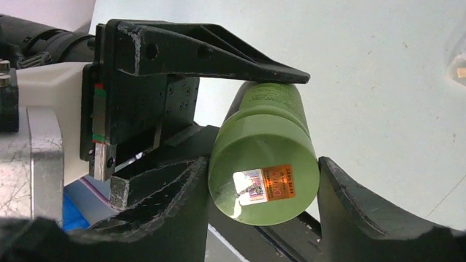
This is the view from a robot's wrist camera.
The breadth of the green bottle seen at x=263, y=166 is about 0.042 m.
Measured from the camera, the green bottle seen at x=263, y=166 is 0.128 m away.
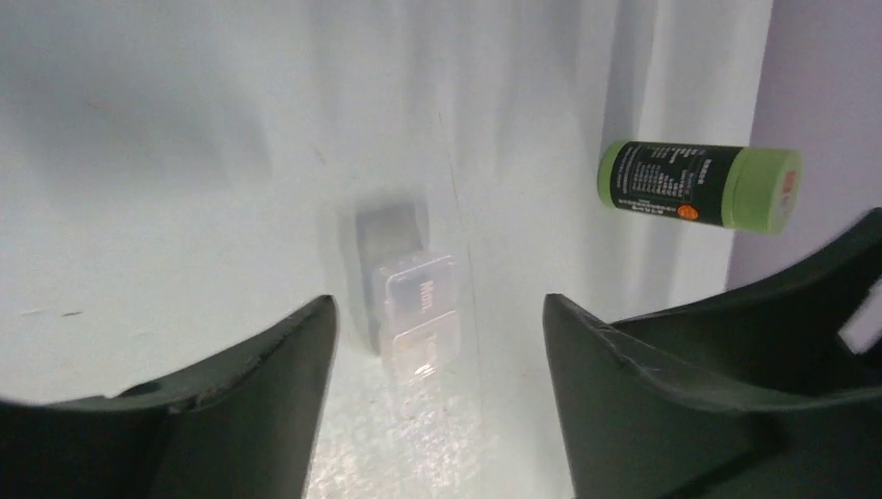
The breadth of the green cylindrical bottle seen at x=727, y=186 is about 0.046 m.
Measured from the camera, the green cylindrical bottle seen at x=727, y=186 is 0.255 m away.
